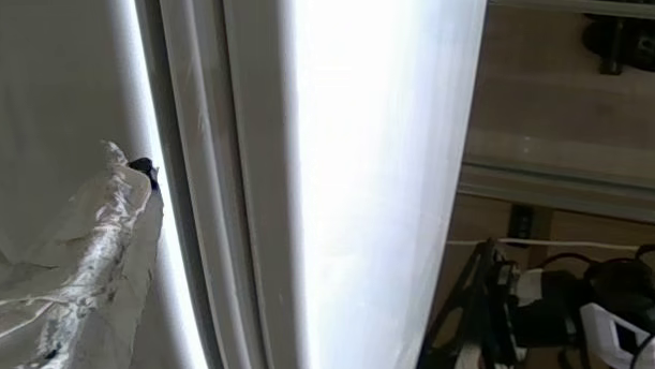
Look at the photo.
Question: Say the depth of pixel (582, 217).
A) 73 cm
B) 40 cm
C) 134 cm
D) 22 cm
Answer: C) 134 cm

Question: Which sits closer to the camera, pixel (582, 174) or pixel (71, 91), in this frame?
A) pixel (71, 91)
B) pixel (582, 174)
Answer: A) pixel (71, 91)

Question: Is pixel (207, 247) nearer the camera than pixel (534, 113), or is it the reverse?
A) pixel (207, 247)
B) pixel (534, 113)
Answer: A) pixel (207, 247)

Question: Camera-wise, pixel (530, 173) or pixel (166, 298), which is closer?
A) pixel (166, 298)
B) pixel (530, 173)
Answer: A) pixel (166, 298)

